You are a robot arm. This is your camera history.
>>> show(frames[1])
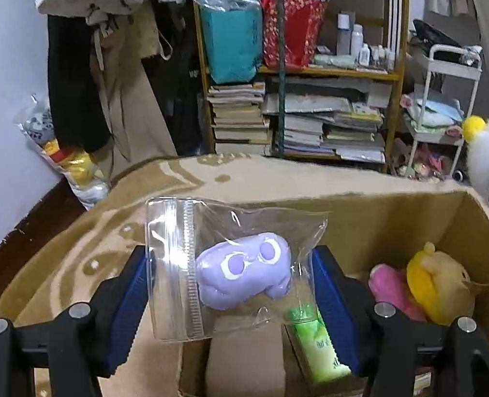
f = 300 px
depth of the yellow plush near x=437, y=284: 18.2 cm
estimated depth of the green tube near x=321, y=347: 20.9 cm
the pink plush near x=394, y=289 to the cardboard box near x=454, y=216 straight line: 9.5 cm
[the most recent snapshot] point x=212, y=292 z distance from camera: 10.9 cm
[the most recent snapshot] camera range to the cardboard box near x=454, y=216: 23.6 cm
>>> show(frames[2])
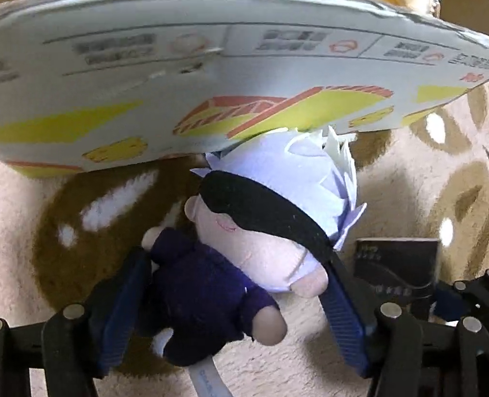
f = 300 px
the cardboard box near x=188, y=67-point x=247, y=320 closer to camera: The cardboard box near x=188, y=67
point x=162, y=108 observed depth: 8.2 cm
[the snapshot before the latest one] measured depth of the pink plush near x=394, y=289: 22.5 cm
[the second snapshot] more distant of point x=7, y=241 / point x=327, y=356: Point x=327, y=356
